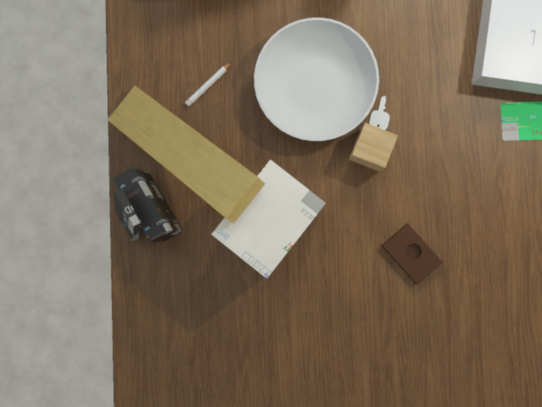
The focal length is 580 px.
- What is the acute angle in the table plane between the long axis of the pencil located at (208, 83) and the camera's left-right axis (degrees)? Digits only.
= 44
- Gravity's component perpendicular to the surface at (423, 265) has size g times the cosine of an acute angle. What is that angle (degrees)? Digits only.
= 0
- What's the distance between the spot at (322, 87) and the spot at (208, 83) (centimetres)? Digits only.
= 16.3
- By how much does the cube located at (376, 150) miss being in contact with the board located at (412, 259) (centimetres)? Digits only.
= 8.2
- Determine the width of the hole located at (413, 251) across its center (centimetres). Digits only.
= 2.2
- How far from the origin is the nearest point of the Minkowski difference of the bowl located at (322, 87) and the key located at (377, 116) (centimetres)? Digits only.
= 2.4
